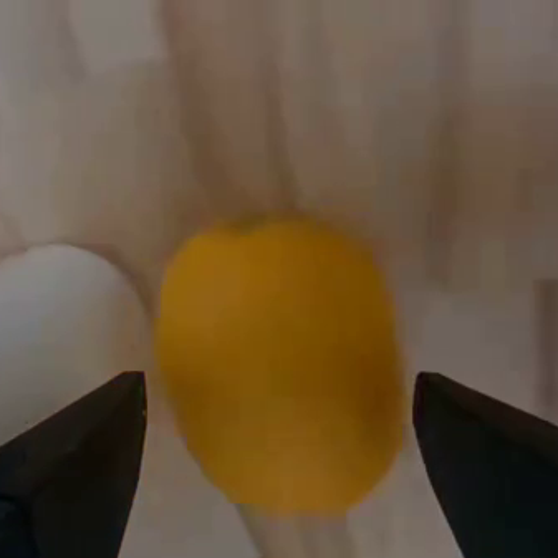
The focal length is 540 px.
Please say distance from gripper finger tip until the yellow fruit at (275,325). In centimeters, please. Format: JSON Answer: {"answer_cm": 2.7}
